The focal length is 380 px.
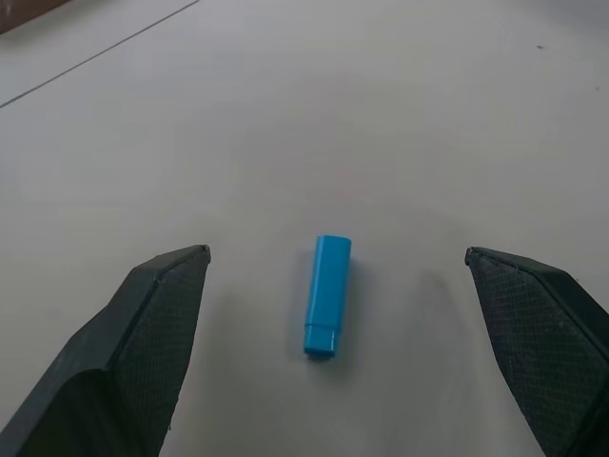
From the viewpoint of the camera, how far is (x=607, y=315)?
64 millimetres

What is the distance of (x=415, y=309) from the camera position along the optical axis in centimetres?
10.6

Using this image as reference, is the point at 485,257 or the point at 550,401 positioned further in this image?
the point at 485,257

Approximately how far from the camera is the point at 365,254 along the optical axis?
4.49 inches

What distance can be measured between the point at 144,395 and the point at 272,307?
0.152ft

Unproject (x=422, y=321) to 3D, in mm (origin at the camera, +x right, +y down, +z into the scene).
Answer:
(33, 26, 104)

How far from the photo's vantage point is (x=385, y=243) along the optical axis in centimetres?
11.5

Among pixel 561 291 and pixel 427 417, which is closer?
pixel 561 291

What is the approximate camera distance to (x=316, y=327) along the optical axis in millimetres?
96

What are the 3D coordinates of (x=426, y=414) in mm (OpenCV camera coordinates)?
(30, 46, 92)

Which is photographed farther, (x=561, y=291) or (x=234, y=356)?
(x=234, y=356)

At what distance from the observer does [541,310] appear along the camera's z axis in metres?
0.070

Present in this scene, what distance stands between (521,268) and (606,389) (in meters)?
0.027

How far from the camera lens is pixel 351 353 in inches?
3.96

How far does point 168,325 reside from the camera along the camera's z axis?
7.4 cm

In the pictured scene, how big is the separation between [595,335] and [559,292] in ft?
0.033

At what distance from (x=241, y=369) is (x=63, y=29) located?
179 millimetres

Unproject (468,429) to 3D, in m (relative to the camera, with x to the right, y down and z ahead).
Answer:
(0.039, 0.048, 0.089)

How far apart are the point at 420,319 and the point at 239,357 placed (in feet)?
0.165

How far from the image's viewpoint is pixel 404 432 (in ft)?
0.296
